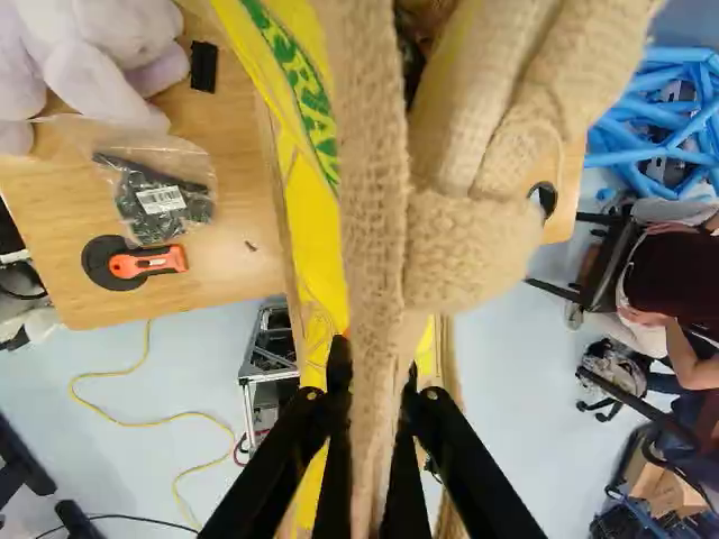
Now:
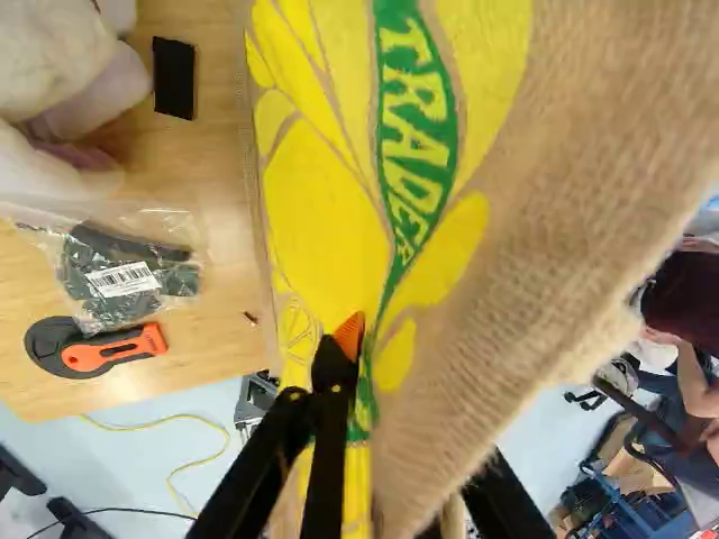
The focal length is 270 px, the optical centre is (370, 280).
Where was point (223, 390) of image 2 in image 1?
[229, 385]
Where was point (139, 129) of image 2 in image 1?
[179, 99]
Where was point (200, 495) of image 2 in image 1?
[204, 504]
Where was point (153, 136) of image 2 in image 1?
[187, 104]
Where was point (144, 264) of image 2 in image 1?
[176, 188]
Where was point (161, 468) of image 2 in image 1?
[167, 471]
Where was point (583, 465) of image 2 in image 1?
[609, 489]
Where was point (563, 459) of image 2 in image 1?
[585, 481]
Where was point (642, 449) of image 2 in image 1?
[662, 456]
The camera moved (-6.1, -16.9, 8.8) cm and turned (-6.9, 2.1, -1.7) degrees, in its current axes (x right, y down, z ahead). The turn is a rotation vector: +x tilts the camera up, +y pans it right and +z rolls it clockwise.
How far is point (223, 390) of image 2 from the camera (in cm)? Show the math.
In image 1: (229, 385)
Lens distortion: small
Corrected for the turn = (229, 385) rotated by (6.9, -2.1, 1.7) degrees = (219, 347)
Disparity in y = 347 - 390 = -43 px
Pixels from centre = 347 - 280 = 67 px
Depth = (focal length * move down - pixels from centre * move ahead) / disparity = (270 * (-16.9) - 67 * 8.8) / (-43) = (-4563 - 589.6) / (-43) = -5152.6 / (-43) = 119.8 cm
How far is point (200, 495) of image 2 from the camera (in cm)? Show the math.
In image 1: (204, 504)
Lens distortion: small
Corrected for the turn = (204, 504) rotated by (6.9, -2.1, 1.7) degrees = (199, 453)
Disparity in y = 453 - 495 = -42 px
Pixels from centre = 453 - 280 = 173 px
Depth = (focal length * move down - pixels from centre * move ahead) / disparity = (270 * (-16.9) - 173 * 8.8) / (-42) = (-4563 - 1522.4) / (-42) = -6085.4 / (-42) = 144.9 cm
